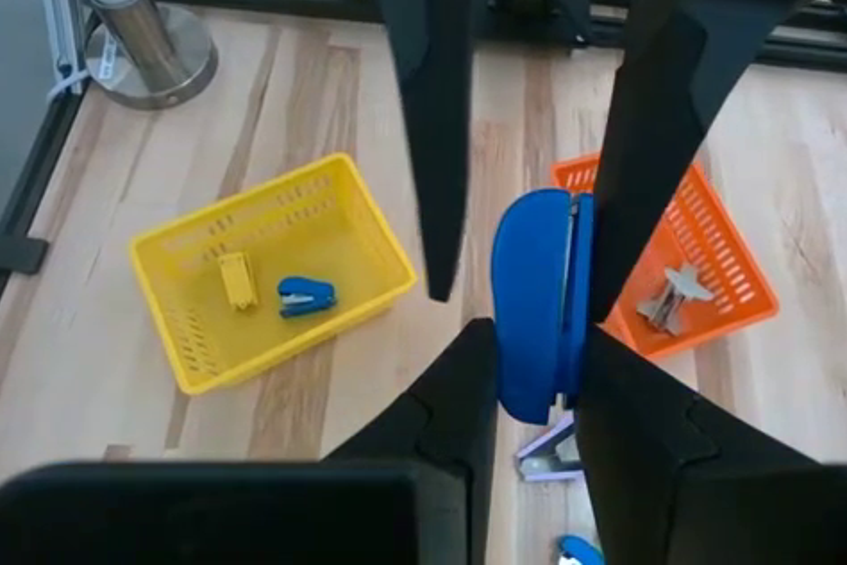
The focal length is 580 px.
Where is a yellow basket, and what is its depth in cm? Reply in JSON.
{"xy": [306, 224], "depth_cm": 43.7}
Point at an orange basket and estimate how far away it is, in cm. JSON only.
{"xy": [696, 240], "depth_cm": 44.6}
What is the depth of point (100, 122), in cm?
46.4
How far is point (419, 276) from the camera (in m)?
0.436
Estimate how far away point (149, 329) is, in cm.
40.0
